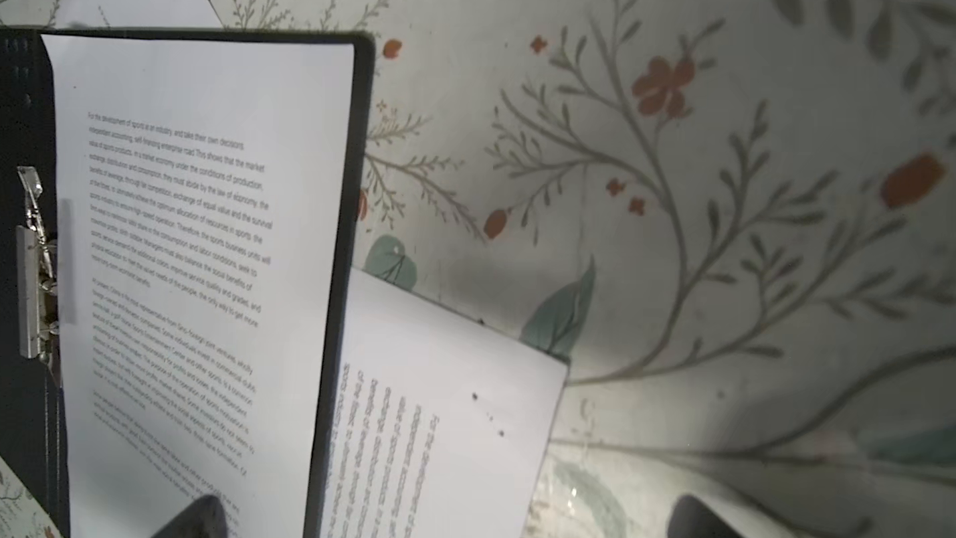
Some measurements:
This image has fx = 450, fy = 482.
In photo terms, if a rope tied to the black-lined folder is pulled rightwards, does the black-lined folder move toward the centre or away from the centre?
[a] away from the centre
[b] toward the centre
[b]
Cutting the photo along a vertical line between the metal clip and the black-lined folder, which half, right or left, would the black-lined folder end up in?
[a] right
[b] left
[a]
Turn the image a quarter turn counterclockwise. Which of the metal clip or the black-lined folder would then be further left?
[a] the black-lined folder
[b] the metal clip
[a]
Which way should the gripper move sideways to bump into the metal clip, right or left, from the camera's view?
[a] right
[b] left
[b]
